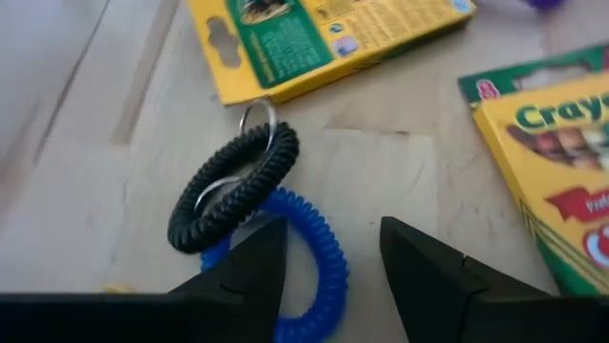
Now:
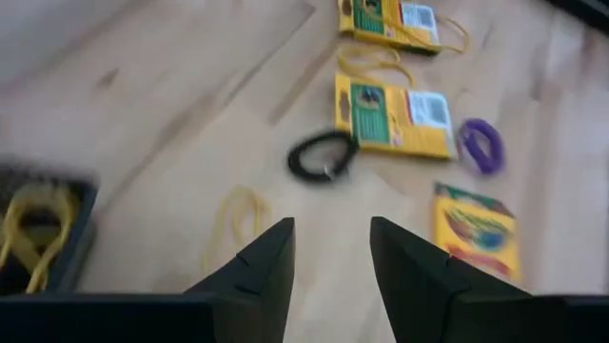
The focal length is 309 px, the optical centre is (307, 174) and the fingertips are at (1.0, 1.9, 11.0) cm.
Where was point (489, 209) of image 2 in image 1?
[595, 70]
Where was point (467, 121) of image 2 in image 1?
out of view
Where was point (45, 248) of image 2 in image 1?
out of view
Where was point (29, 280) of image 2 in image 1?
out of view
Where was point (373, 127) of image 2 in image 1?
[291, 47]
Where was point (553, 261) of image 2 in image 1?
out of view
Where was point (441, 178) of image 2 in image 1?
[464, 67]
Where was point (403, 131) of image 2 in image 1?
[349, 21]
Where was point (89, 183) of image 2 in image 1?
out of view
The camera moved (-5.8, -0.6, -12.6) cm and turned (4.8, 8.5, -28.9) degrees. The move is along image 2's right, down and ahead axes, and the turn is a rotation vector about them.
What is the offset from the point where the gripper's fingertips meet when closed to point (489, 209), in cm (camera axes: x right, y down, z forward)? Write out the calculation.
Match in image 1: (595, 70)
Lens distortion: small
Without the rotation = (595, 70) rotated by (-4.8, -8.5, 28.9) degrees = (525, 229)
Parallax in x = 525 - 489 = 36 px
Pixels from centre = 525 - 307 = 218 px
Depth = (focal length * move right - pixels from centre * move ahead) / parallax = (309 * (-5.8) - 218 * (-12.6)) / 36 = (-1792.2 - (-2746.8)) / 36 = 954.6 / 36 = 26.5 cm
Right of the camera: about 15.8 cm
Down from the camera: about 3.0 cm
From the fingertips = (right, down, depth) - fingertips = (15.8, 3.0, 26.5) - (1.0, 1.9, 11.0) = (14.8, 1.1, 15.5) cm
Between the fingers? no
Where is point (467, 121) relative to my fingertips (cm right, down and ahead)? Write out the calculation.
Match in image 1: out of view, so can't triangulate
Depth by eye: about 29.3 cm
Right of the camera: about 15.4 cm
Down from the camera: about -5.0 cm
From the fingertips = (right, down, depth) - fingertips = (15.4, -5.0, 29.3) - (1.0, 1.9, 11.0) = (14.4, -6.9, 18.3) cm
Between the fingers? no
